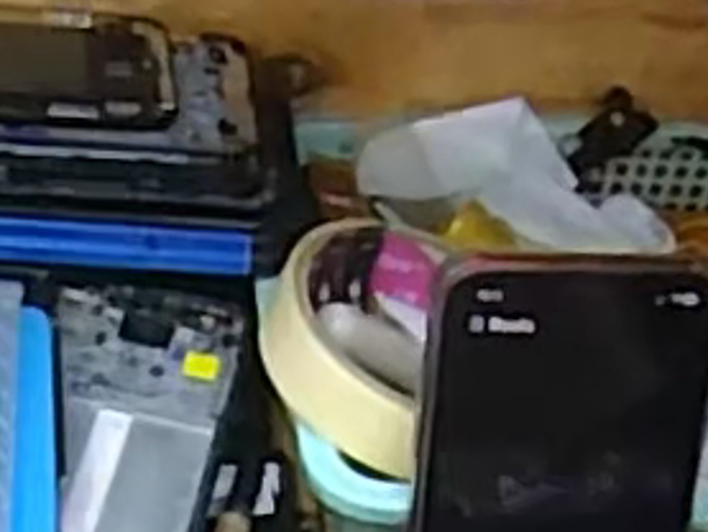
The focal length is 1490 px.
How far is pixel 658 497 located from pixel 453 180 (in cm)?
17.8

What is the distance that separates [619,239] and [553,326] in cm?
16.0

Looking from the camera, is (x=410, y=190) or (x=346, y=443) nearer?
(x=346, y=443)

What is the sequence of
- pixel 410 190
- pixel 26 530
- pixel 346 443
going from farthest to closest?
pixel 410 190 → pixel 346 443 → pixel 26 530

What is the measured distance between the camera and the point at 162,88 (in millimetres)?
471

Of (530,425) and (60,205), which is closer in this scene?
(530,425)

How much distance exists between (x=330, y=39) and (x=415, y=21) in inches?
1.20

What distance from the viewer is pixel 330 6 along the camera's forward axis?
1.705 feet

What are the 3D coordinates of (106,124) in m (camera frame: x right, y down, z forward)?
(-0.077, -0.044, 0.461)

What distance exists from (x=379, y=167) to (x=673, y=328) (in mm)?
175

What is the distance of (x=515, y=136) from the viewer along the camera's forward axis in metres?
0.548

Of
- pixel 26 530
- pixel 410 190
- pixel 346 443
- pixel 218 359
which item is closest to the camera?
pixel 26 530

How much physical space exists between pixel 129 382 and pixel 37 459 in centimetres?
6.9

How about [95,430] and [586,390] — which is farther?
[95,430]

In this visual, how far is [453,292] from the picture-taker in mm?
378

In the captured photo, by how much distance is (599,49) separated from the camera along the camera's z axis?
552 millimetres

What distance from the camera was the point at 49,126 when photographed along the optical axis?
1.511 feet

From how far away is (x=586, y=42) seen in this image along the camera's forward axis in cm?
55.0

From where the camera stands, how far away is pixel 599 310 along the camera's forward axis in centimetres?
38.6

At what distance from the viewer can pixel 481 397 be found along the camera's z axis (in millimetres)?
387

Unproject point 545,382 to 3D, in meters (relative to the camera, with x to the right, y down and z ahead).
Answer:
(0.049, 0.030, 0.389)

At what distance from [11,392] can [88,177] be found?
84 mm

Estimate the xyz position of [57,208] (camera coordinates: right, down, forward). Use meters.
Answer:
(-0.092, -0.018, 0.456)
